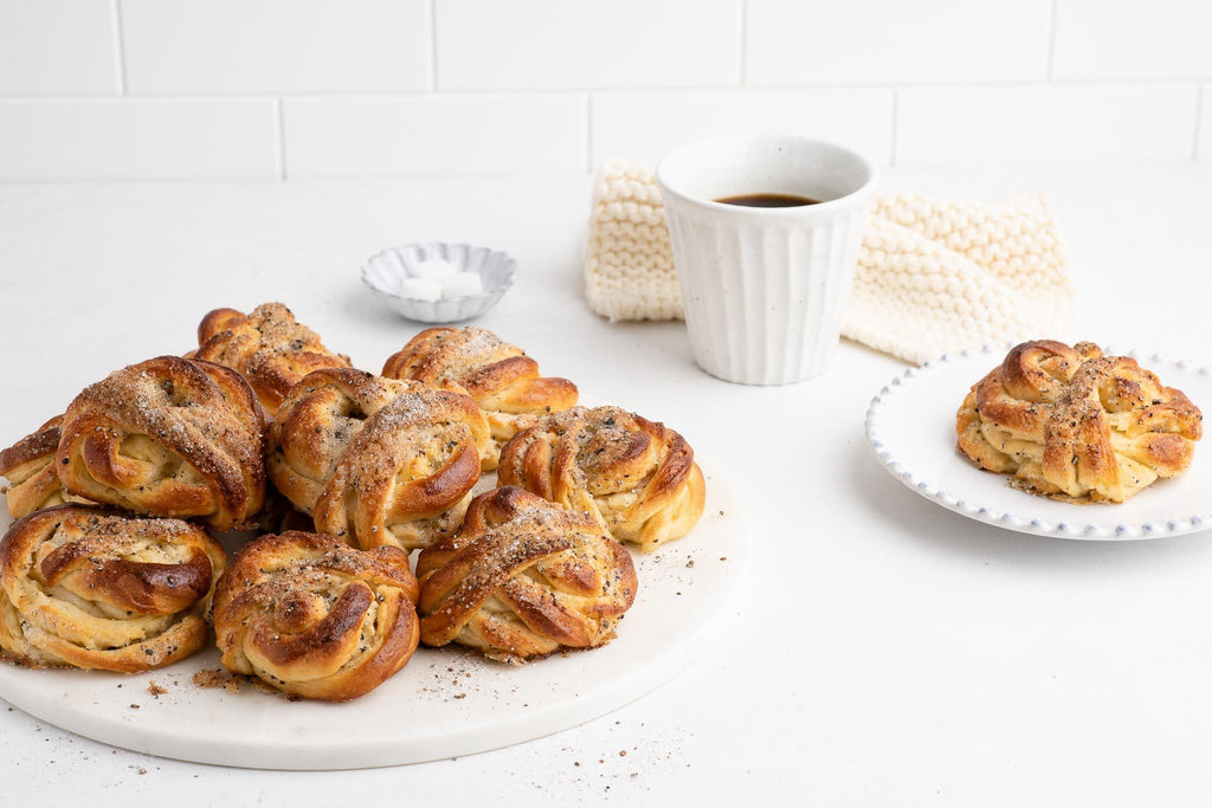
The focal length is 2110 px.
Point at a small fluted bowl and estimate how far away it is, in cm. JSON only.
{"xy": [462, 262], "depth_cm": 100.1}
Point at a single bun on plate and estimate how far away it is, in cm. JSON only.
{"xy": [1076, 421], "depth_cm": 79.2}
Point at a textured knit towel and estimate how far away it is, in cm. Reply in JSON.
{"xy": [895, 272], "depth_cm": 94.0}
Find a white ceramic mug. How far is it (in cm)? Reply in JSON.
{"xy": [764, 251], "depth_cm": 87.3}
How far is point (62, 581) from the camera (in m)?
0.719
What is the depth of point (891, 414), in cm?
84.6
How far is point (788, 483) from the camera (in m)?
0.844
